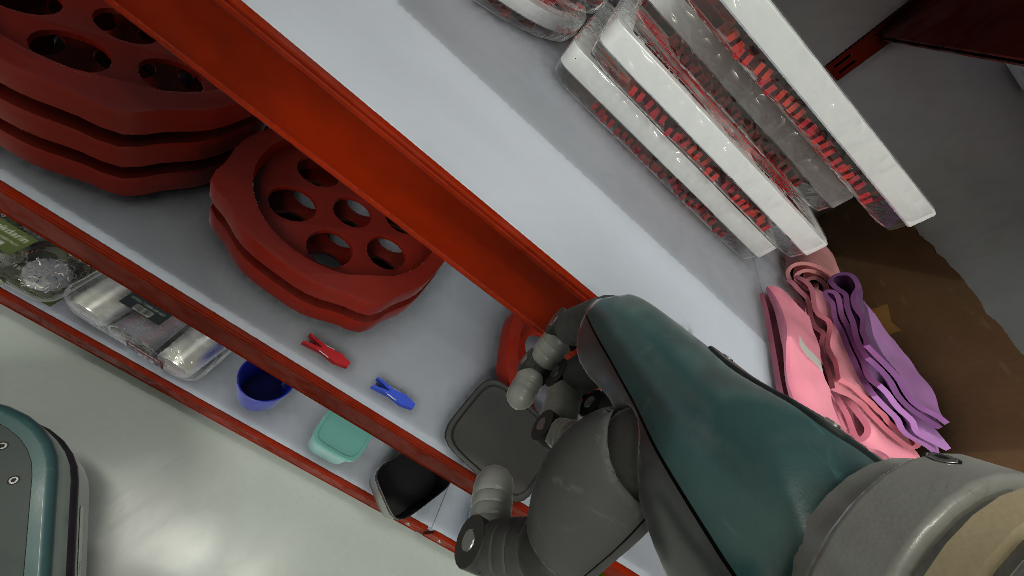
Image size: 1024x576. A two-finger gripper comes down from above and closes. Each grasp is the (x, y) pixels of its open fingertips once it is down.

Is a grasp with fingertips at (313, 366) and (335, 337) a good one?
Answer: Yes

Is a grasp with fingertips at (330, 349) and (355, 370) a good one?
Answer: No

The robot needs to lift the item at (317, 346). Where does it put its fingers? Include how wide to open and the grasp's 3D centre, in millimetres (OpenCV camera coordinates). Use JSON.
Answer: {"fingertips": [[295, 331], [356, 374]], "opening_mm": 82, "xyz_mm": [-210, 74, 433]}

